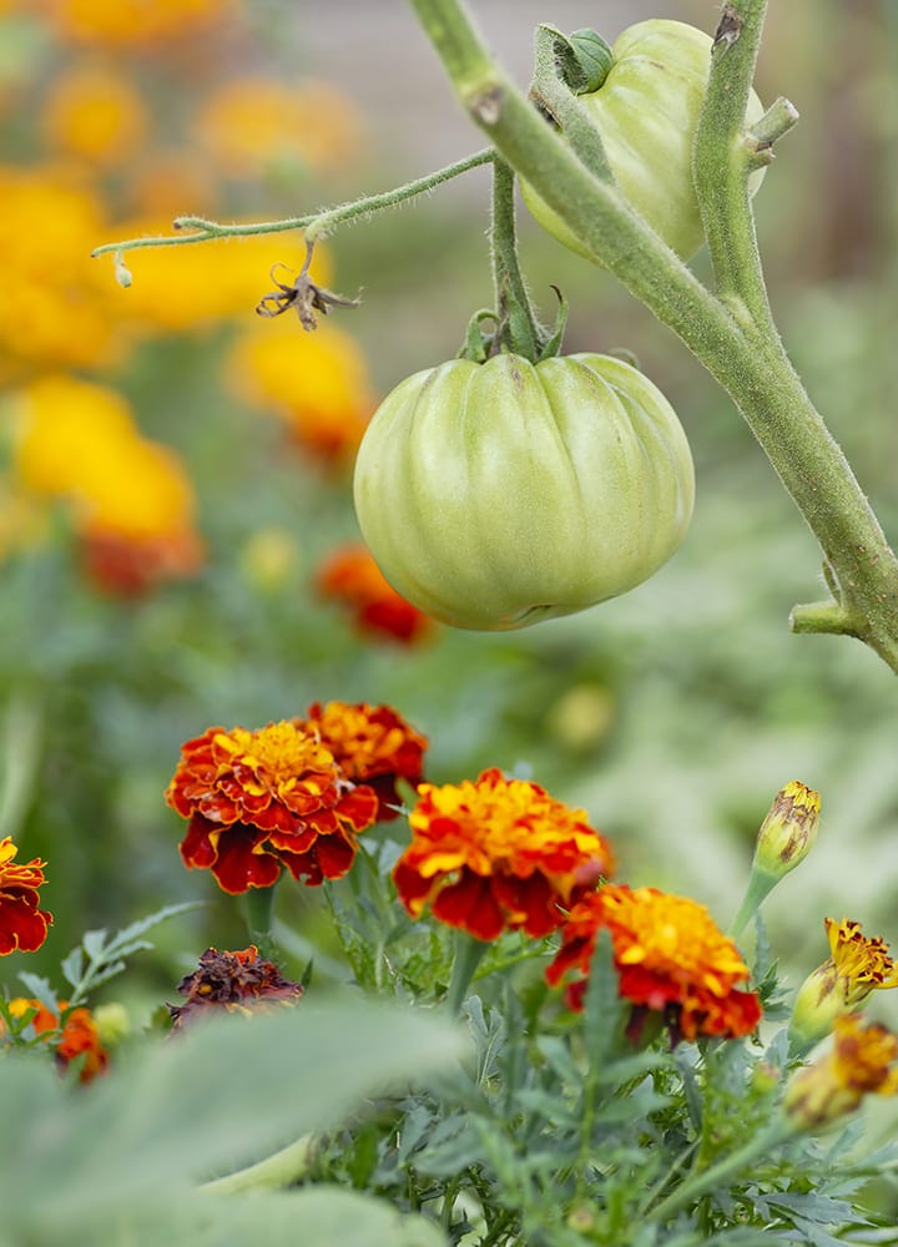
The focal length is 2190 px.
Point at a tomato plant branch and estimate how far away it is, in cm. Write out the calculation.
Pixel: (304, 222)
Opposite edges: (95, 256), (492, 158)
Size in pixels = √((492 - 95)² + (256 - 158)²) = 409 px
True size ≈ 9.1 cm
Depth = focal length · true size / size in pixels = 2190 · 9.1 / 409 = 48.7 cm
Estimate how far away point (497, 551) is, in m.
0.498
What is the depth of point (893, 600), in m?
0.502
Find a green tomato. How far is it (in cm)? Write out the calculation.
Pixel: (521, 486)
Opposite edges: (357, 509), (691, 464)
Size in pixels = √((691 - 357)² + (509 - 464)²) = 337 px
True size ≈ 7.8 cm
Depth = focal length · true size / size in pixels = 2190 · 7.8 / 337 = 50.7 cm
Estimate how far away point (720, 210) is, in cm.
49.6
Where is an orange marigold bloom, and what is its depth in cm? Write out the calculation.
Pixel: (498, 857)
Opposite edges: (403, 854), (613, 859)
Size in pixels = √((613 - 403)² + (859 - 854)²) = 210 px
True size ≈ 4.4 cm
Depth = focal length · true size / size in pixels = 2190 · 4.4 / 210 = 45.9 cm
